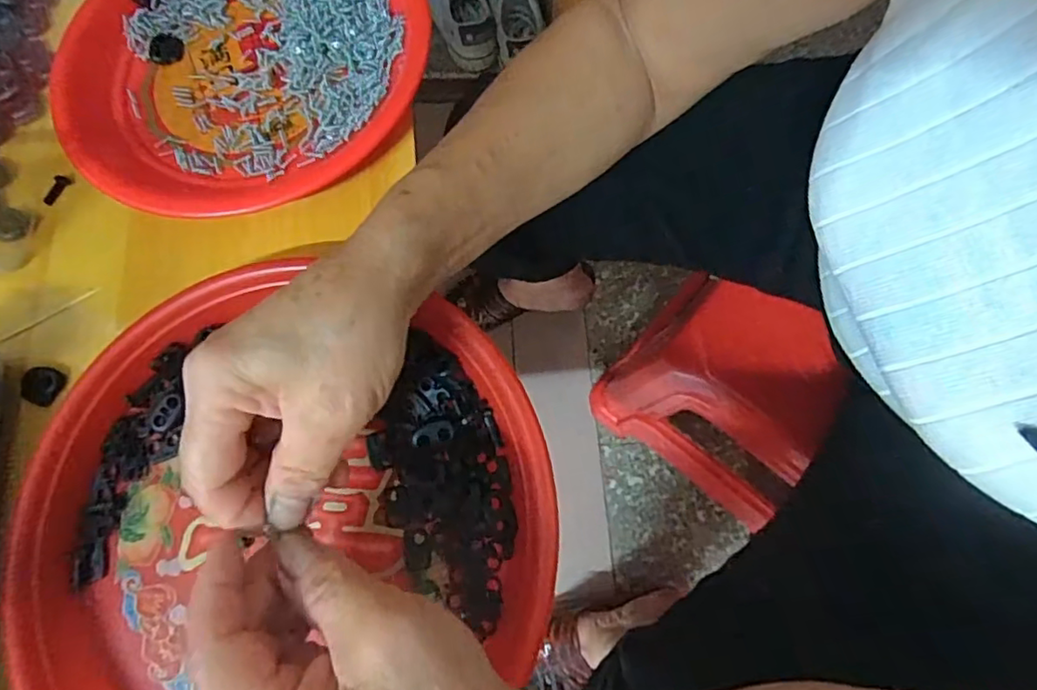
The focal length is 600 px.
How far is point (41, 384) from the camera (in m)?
0.310
